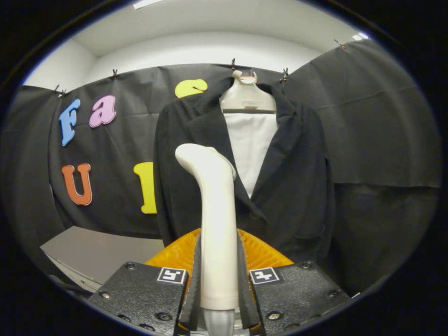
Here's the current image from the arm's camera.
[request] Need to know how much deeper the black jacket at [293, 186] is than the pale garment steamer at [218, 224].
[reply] 0.175 metres
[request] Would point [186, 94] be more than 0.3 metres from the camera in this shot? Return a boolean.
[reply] true
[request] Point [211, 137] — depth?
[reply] 0.260 metres
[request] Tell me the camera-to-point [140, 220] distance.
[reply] 0.683 metres
